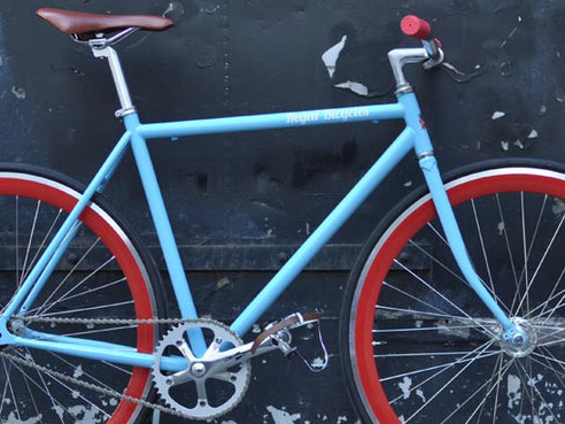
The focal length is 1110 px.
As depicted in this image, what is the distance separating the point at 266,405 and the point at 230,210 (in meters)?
0.62

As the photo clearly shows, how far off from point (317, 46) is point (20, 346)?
1.26 metres

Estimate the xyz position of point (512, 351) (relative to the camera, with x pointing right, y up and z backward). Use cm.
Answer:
(63, -38, -308)

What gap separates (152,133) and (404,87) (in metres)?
0.72

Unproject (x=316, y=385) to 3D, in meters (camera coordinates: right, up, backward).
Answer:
(0.10, -0.54, -3.45)

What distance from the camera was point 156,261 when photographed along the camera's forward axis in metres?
3.43

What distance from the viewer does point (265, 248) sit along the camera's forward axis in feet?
11.1

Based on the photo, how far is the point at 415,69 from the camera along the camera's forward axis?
3.38m

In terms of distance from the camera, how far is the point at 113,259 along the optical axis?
337 centimetres

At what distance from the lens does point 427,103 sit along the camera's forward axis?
3.38 metres

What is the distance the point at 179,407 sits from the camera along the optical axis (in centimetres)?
312

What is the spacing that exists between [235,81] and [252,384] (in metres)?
0.94

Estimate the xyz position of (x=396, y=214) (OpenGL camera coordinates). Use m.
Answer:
(0.32, -0.01, -3.12)

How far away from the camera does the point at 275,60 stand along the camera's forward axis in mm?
3380

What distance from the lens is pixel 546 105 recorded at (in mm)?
3396

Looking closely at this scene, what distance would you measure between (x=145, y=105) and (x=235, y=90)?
0.93 ft

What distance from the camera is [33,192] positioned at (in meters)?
3.16

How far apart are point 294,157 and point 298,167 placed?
30 mm
